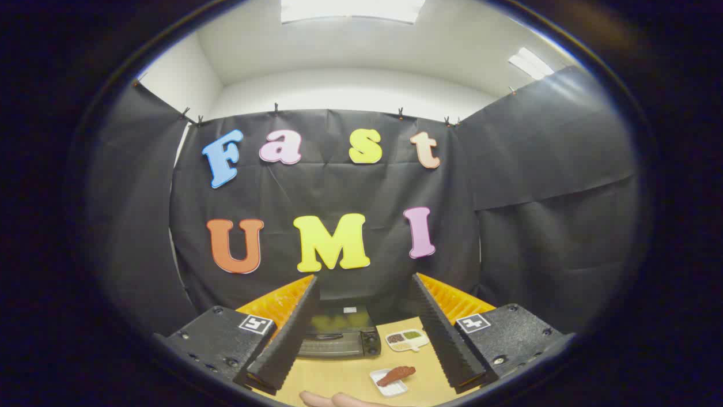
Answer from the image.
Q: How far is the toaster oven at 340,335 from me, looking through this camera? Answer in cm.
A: 42.0 cm
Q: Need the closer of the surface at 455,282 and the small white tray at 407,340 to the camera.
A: The small white tray at 407,340
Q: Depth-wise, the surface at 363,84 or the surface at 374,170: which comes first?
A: The surface at 374,170
